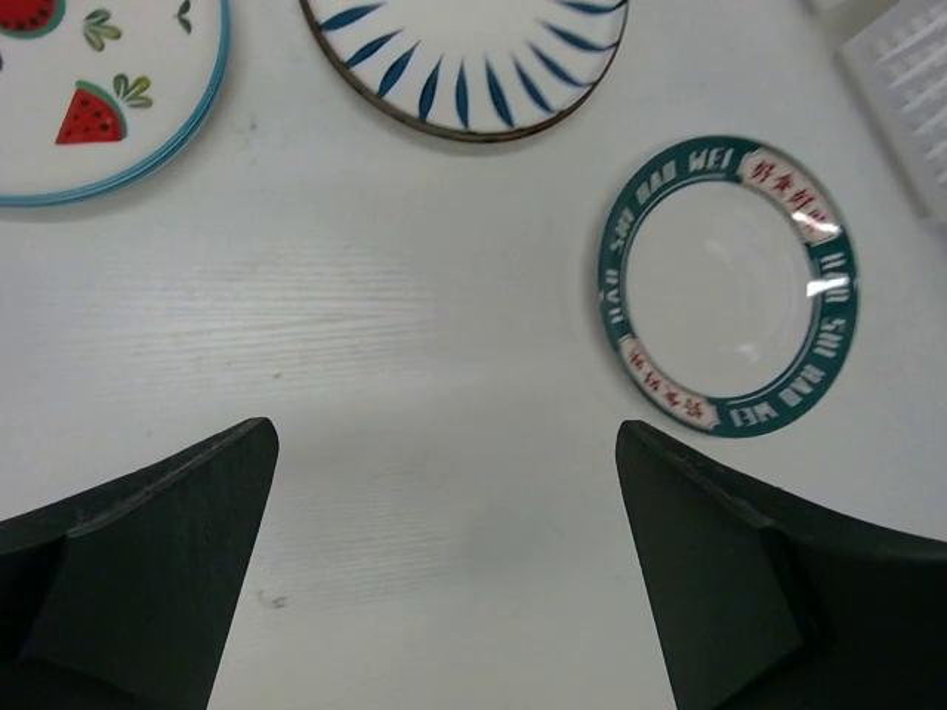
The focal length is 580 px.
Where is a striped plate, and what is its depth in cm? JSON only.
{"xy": [468, 59], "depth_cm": 34.2}
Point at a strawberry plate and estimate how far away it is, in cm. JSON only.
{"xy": [89, 89], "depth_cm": 29.4}
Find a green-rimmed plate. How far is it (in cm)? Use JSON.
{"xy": [730, 286], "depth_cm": 39.2}
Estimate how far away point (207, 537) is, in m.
0.110
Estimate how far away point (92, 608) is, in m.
0.077
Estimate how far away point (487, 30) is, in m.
0.345
